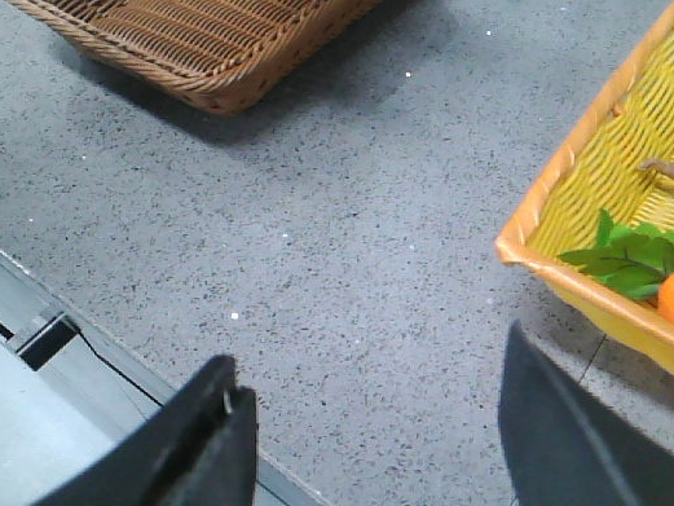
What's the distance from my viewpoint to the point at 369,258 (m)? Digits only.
0.390

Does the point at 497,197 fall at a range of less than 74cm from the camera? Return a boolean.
true

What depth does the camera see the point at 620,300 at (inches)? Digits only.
10.6

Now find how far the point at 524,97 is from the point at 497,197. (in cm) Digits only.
10.3

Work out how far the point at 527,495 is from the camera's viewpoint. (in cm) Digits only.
10.2

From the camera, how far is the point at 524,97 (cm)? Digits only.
46.6

